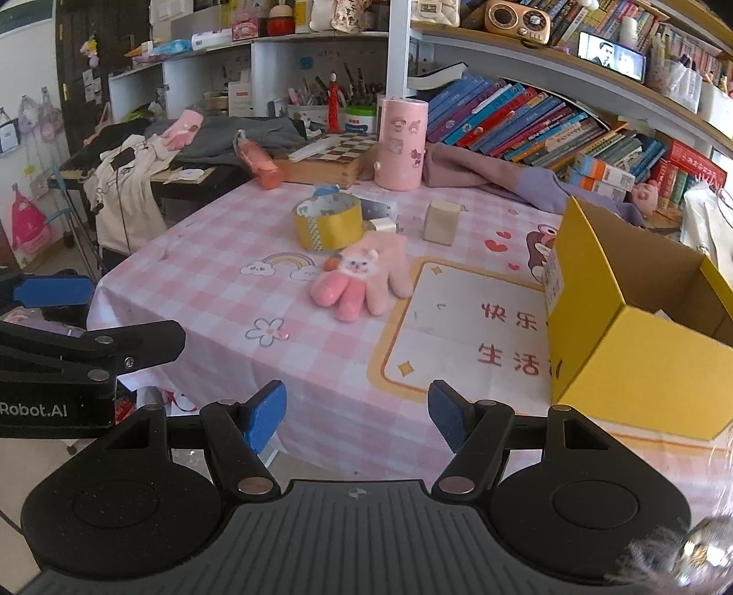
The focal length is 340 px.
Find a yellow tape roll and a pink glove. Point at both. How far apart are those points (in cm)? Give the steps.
Yellow tape roll: pixel (328, 222), depth: about 37.5 cm
Pink glove: pixel (362, 282), depth: about 34.9 cm
Gap in the image plane: about 7.8 cm
Depth gap = 37.5 - 34.9 = 2.6 cm
Distance = sqrt(gap in the image plane^2 + depth gap^2) = sqrt(7.8^2 + 2.6^2) = 8.2 cm
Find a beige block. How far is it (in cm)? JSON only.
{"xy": [440, 222], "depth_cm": 42.1}
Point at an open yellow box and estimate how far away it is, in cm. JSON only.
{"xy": [641, 348], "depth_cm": 17.9}
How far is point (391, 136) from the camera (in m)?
0.52
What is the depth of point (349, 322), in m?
0.32
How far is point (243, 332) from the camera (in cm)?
30.5
